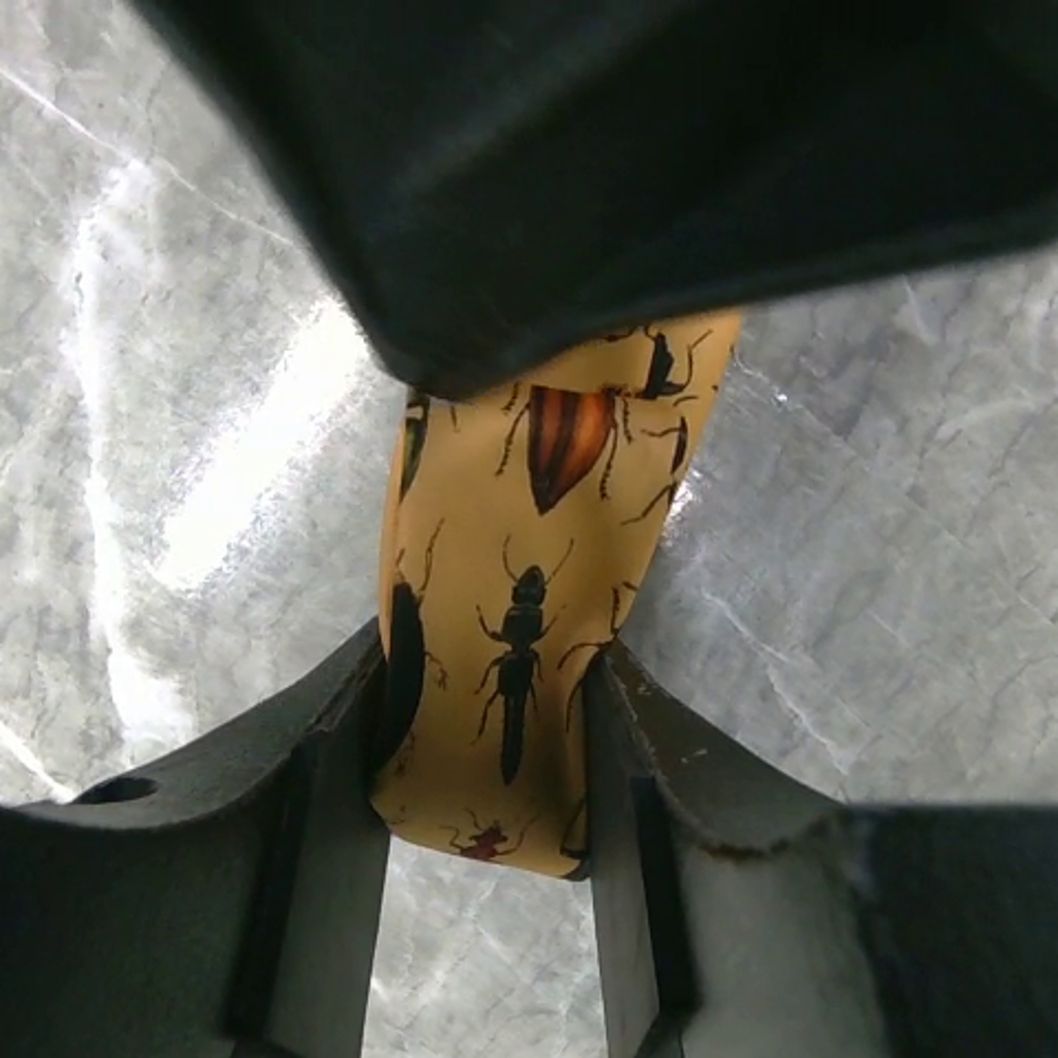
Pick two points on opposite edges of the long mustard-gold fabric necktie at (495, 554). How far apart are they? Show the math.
Actual size ≈ 3.4 cm
Endpoints: (383, 522), (633, 595)
Size in the image = √((633 - 383)² + (595 - 522)²) = 260 px
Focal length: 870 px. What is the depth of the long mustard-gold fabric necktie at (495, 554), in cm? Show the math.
Depth = focal length × actual size / size in the image = 870 × 3.4 / 260 = 11.4 cm
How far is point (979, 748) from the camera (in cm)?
16.0
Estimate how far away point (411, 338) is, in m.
0.090
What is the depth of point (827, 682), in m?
0.156
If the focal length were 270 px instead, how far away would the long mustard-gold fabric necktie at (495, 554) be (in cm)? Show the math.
Depth = focal length × actual size / size in the image = 270 × 3.4 / 260 = 3.5 cm
